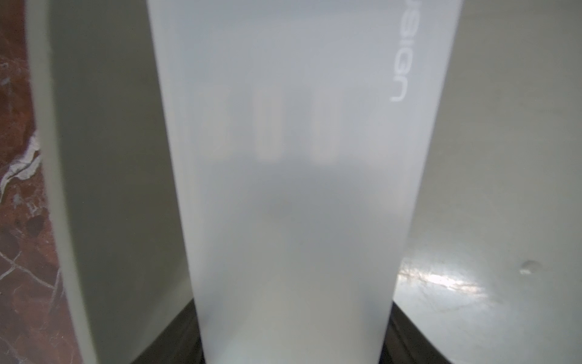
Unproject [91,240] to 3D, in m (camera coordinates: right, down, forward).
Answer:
(-0.071, 0.020, 0.072)

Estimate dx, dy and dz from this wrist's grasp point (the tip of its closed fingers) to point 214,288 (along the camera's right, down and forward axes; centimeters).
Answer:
(-2.4, -1.9, -3.2)

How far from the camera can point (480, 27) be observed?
3.09 inches

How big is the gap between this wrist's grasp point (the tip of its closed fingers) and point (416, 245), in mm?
65

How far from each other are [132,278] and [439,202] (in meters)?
0.140

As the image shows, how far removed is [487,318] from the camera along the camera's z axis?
0.098 metres

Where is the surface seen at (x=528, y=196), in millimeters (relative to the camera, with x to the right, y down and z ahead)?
(100, 6, 85)

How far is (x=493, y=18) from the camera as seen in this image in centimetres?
7.7

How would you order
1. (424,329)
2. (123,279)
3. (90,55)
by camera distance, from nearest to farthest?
(90,55)
(123,279)
(424,329)

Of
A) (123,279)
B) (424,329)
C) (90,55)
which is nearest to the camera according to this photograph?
(90,55)

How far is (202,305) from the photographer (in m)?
0.065

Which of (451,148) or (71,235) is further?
(451,148)

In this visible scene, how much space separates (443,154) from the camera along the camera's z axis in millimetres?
89

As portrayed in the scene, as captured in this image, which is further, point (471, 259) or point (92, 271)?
point (471, 259)

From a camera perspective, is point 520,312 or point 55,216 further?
point 520,312

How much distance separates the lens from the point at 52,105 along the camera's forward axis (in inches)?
2.30

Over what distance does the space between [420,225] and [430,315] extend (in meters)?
0.046

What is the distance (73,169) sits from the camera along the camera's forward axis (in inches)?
2.56

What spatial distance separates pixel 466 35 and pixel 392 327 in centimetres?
10.6

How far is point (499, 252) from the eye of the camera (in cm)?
9.1

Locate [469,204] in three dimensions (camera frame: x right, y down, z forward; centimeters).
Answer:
(8.0, 1.0, 9.1)

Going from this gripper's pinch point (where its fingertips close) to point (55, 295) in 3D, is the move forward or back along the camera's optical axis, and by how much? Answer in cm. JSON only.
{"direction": "forward", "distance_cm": 8.8}

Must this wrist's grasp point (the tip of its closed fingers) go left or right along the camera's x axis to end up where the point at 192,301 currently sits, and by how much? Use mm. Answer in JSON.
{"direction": "left", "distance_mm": 38}

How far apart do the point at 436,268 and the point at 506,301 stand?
1.28 inches

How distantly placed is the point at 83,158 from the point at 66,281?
41 millimetres

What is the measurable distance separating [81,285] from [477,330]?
171 millimetres

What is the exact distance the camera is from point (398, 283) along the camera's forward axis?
0.105 meters
